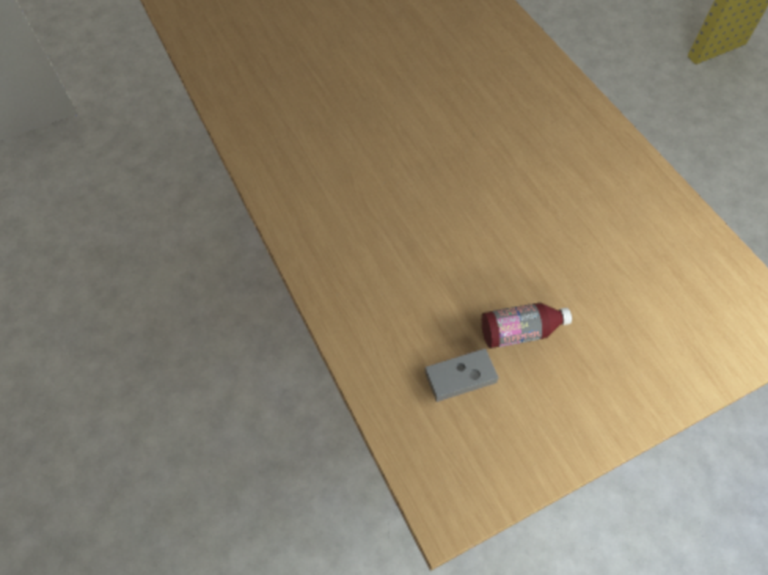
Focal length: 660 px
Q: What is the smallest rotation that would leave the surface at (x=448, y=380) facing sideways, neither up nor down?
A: Around 90 degrees
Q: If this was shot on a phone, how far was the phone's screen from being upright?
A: Around 59 degrees
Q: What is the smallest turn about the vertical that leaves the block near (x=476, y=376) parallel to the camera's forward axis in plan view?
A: Around 72 degrees
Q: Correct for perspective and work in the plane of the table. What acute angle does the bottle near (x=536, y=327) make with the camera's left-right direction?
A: Around 11 degrees
